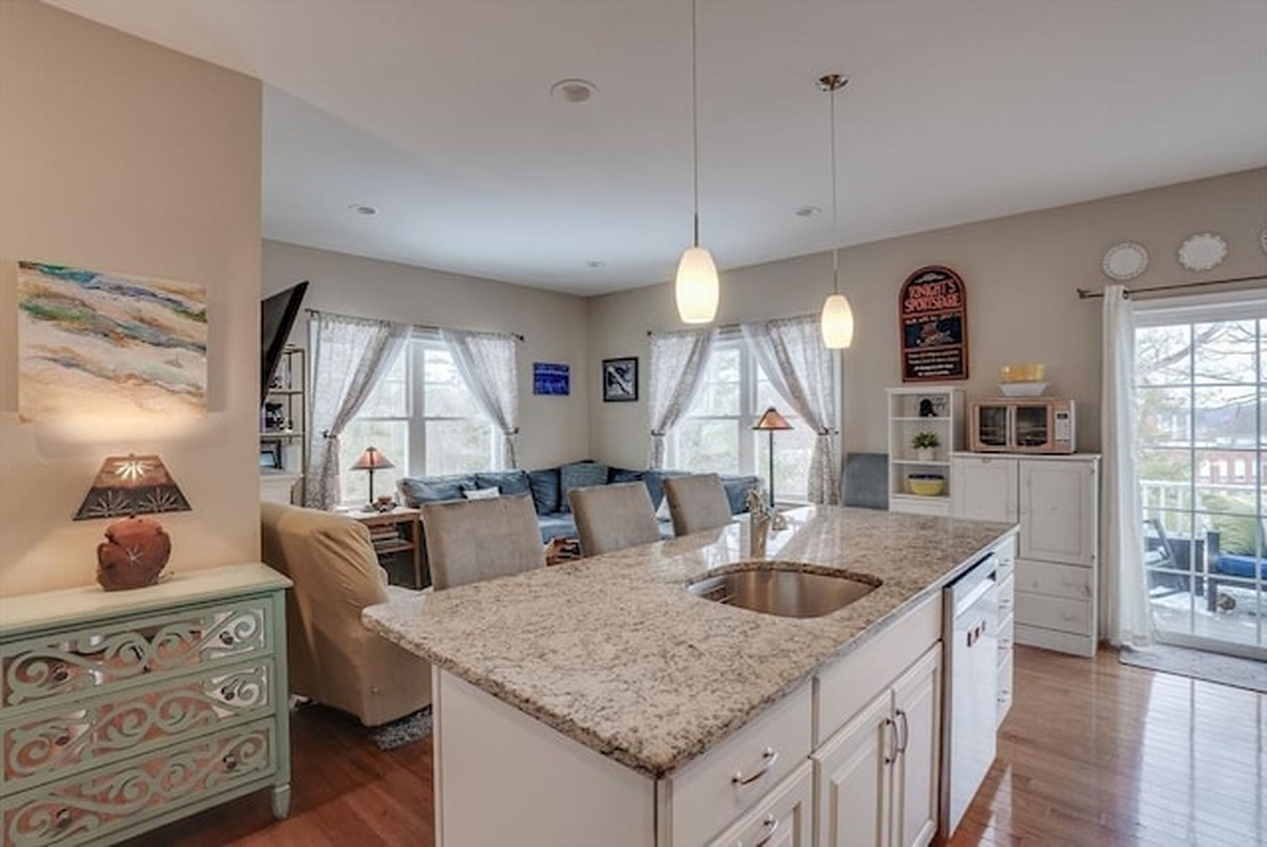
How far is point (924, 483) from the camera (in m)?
4.402
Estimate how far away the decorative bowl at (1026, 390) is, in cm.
402.5
